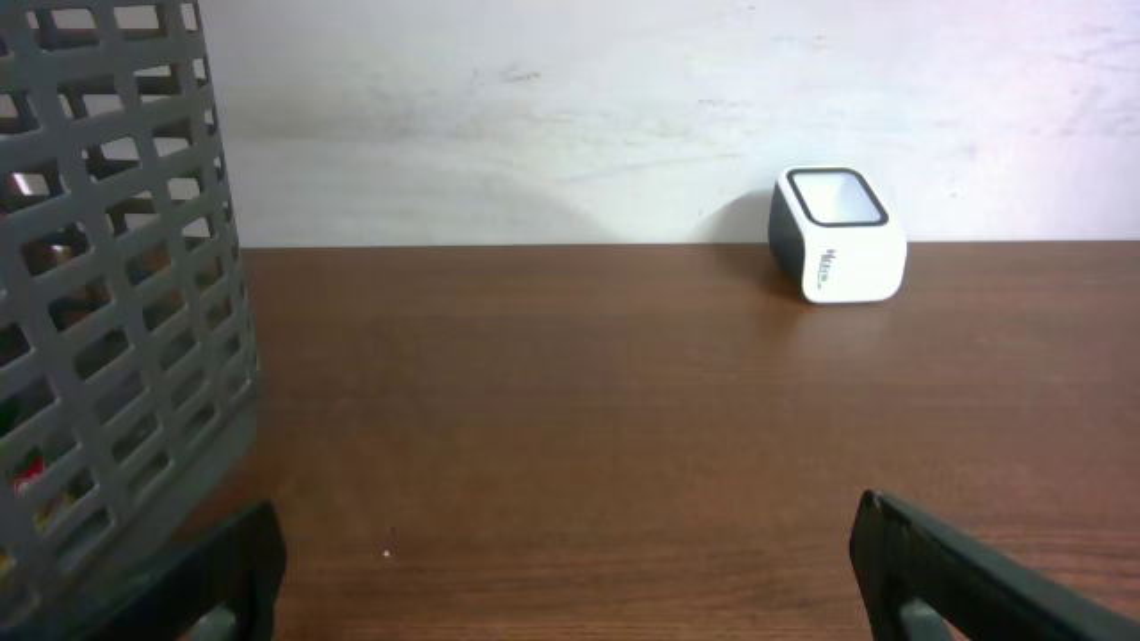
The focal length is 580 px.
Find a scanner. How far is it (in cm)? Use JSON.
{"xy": [834, 235], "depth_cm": 47.9}
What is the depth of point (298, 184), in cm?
59.4
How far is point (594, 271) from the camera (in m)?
0.560
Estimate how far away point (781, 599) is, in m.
0.264
